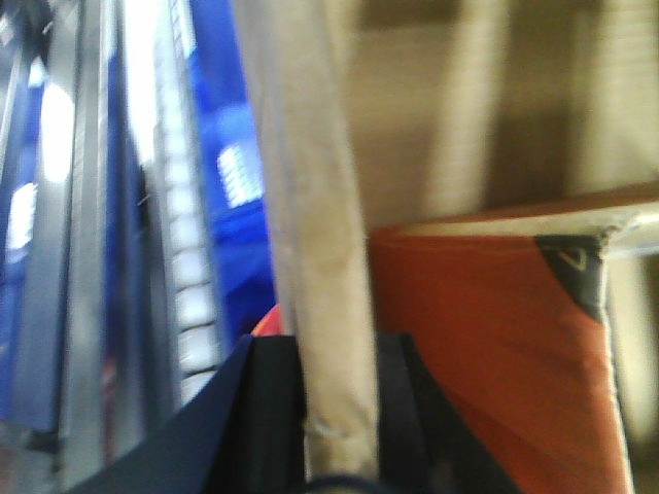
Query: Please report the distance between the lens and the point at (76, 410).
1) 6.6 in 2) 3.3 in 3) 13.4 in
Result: 3
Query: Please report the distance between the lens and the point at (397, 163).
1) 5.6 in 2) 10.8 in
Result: 2
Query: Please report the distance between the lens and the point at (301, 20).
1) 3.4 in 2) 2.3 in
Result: 1
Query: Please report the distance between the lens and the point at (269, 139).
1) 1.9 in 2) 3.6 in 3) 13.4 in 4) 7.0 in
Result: 2
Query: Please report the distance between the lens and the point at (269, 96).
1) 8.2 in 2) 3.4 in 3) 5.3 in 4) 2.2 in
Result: 2
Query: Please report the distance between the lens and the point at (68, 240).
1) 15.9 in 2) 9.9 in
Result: 1
